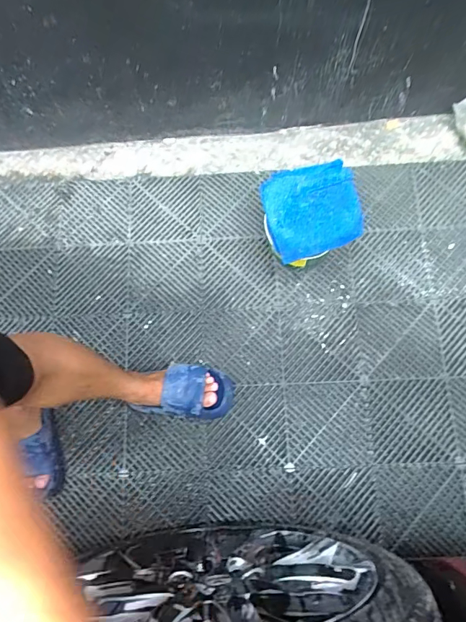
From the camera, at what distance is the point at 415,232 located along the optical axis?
116.9cm

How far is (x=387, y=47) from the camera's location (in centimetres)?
101.0

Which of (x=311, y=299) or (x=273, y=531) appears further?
(x=311, y=299)

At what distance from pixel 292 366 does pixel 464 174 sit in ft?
2.47

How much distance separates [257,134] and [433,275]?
655 mm

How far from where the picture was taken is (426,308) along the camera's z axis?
110.6cm

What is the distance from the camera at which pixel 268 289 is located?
112.2cm

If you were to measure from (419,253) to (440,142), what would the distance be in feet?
1.21

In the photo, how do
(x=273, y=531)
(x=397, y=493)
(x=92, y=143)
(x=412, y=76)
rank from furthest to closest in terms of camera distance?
(x=92, y=143)
(x=412, y=76)
(x=397, y=493)
(x=273, y=531)

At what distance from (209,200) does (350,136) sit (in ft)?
1.54

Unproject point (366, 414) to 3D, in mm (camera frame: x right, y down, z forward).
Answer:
(330, 255, 1042)

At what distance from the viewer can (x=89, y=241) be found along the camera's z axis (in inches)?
46.58

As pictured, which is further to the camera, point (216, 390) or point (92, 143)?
point (92, 143)

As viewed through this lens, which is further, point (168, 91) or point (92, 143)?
point (92, 143)

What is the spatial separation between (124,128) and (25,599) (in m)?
1.22

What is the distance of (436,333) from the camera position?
1089 mm

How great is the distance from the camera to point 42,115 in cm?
117.7

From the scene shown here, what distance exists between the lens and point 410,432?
1.03 meters

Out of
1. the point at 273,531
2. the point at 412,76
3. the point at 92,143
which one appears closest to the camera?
the point at 273,531

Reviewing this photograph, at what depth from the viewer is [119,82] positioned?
1105 millimetres

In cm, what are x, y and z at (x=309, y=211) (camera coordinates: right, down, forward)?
(16.5, -21.6, 91.8)

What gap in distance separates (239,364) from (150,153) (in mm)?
696

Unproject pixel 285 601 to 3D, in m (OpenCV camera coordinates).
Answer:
(0.072, 0.400, 0.581)
